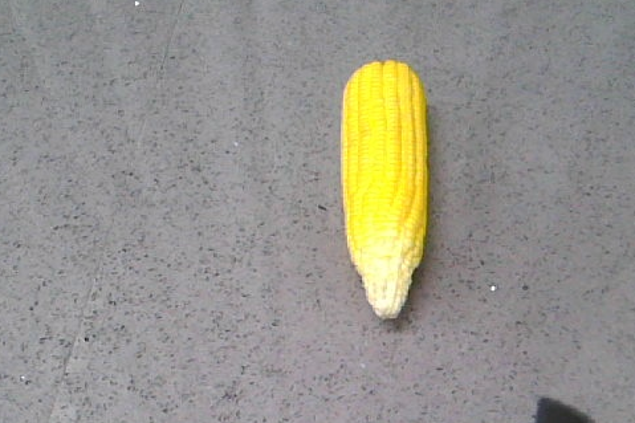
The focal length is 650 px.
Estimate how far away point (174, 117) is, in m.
0.443
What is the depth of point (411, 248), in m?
0.329
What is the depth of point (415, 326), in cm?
34.0
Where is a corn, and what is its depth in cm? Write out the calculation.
Position in the image: (383, 127)
Opposite edges: (344, 189), (426, 189)
Span in pixels = 426 - 344 = 82 px
True span ~ 4.4 cm
Distance from the camera = focal length * true span / span in pixels = 650 * 4.4 / 82 = 34.9 cm
